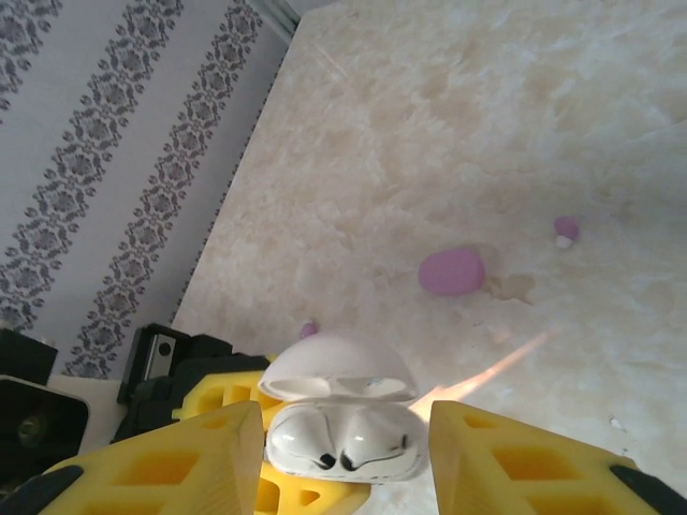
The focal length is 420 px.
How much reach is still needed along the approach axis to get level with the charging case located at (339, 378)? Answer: ~0.8 inches
